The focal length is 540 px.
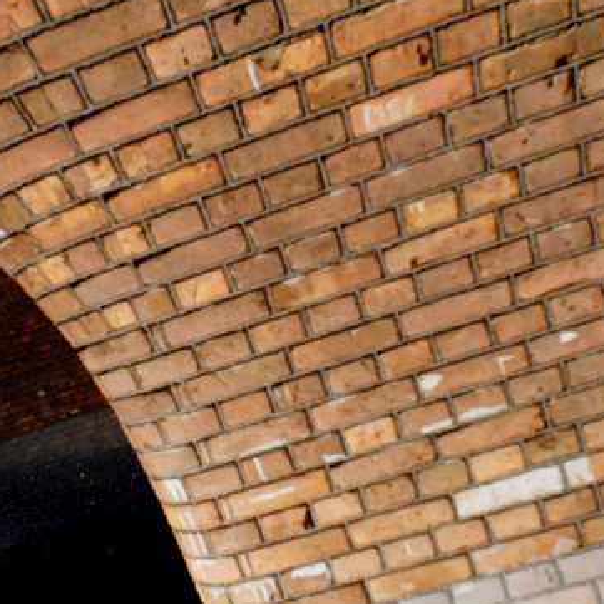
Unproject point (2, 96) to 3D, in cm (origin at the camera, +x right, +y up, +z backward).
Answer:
(-67, 46, -113)

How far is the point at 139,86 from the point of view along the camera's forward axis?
1174mm

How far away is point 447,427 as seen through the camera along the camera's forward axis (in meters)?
1.58

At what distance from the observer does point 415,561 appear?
1.62 m

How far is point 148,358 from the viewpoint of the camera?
1465 mm

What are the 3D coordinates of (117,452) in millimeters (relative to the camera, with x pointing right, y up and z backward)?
(-2378, -1931, -6600)

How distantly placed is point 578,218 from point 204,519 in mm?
1328

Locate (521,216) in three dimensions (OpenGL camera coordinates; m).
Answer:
(0.56, 0.22, -1.47)

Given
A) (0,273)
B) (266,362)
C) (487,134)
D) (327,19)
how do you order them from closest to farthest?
(327,19) < (487,134) < (266,362) < (0,273)

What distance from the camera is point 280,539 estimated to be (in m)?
1.59

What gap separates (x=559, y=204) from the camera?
4.83 feet

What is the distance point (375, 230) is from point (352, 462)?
2.20ft

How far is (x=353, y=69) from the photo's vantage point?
49.5 inches

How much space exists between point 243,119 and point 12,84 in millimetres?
521

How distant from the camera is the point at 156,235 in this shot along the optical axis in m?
1.35

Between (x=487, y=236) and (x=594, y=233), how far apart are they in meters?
0.28

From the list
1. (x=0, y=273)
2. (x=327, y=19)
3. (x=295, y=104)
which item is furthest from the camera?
(x=0, y=273)

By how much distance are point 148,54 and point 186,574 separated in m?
6.34

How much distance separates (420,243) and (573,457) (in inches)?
29.8

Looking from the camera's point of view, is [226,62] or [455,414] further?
[455,414]

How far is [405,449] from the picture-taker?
1.58 m

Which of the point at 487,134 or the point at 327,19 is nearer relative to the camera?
the point at 327,19
